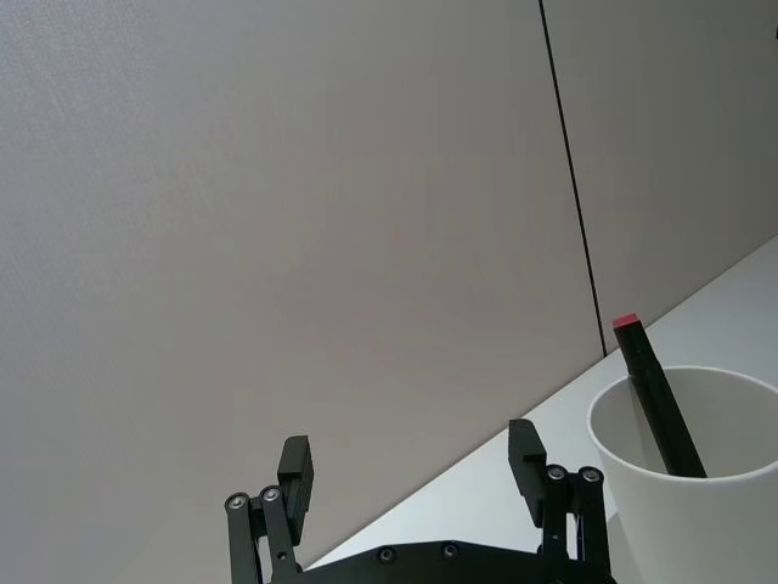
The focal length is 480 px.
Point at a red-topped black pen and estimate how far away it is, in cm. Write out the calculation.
Pixel: (657, 394)
Edge pixels: (642, 406), (673, 393)
Size in pixels = √((673 − 642)² + (406 − 393)²) = 34 px
Physical size ≈ 1.7 cm
Distance from the camera = focal length × physical size ÷ size in pixels = 480 × 1.7 ÷ 34 = 24.0 cm
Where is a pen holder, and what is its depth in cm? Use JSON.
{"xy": [699, 488], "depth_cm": 19.6}
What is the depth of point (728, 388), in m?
0.24
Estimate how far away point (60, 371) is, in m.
0.27
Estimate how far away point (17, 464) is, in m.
0.26
